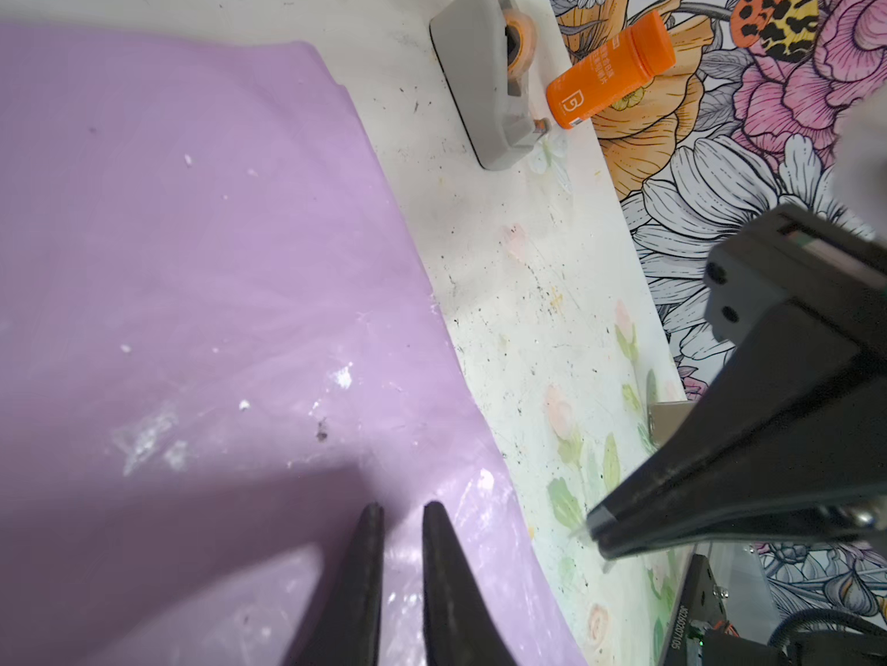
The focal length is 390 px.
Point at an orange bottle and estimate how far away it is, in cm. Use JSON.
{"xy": [635, 56], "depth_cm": 36.8}
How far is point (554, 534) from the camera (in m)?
0.266
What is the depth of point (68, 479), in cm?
6.0
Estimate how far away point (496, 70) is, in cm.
28.2
